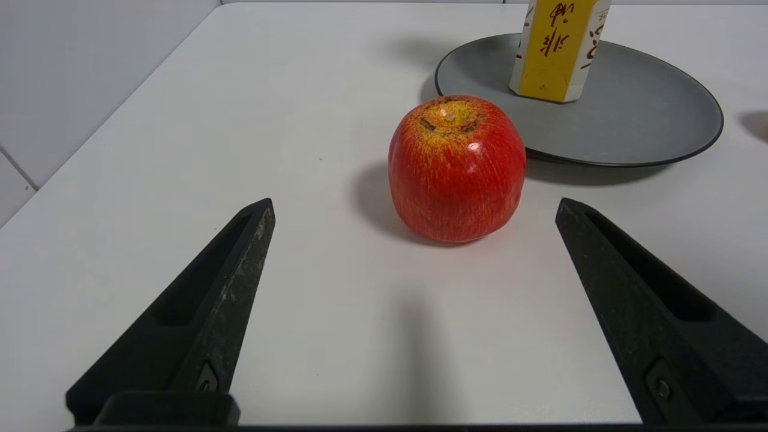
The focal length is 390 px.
Can I get the width of the red apple, in metres? Just the number. 0.072
How far away from the viewer does the red apple sit, in metres? Just the number. 0.187
the depth at the plate, in metres? Just the number. 0.311
